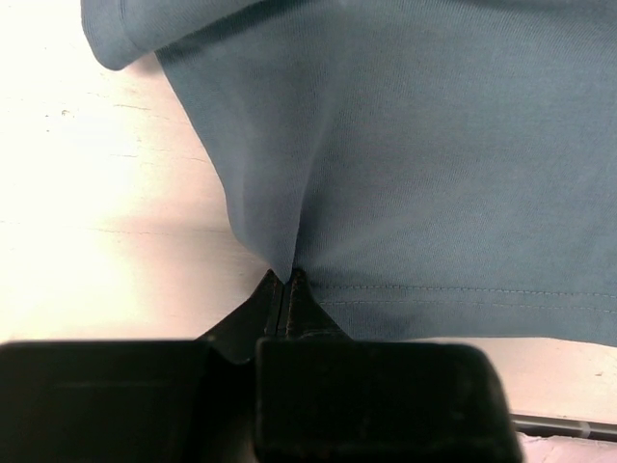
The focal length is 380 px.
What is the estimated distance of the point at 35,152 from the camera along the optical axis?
0.414ft

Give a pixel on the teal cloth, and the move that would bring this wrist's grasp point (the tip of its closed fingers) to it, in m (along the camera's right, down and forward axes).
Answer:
[434,145], offset (0.047, -0.045, -0.032)

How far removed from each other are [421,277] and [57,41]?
143 mm

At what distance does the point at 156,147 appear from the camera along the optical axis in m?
0.12

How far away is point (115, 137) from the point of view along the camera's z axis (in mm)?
122

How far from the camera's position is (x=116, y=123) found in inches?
4.69

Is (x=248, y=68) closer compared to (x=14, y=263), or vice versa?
(x=248, y=68)

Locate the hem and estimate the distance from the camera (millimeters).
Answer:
(286, 275), 134 millimeters

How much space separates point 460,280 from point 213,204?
0.322 ft

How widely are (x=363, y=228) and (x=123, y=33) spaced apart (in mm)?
91

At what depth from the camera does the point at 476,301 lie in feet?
0.50

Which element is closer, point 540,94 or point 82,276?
point 540,94

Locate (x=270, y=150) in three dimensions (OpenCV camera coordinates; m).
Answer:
(-0.010, -0.026, 0.117)

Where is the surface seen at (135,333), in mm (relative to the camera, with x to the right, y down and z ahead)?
(-76, 45, 173)

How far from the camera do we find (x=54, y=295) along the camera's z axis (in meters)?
0.16

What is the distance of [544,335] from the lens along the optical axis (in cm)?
15.6

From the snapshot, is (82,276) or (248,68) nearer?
(248,68)

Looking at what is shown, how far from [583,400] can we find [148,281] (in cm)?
21.0

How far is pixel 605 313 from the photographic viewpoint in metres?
0.15
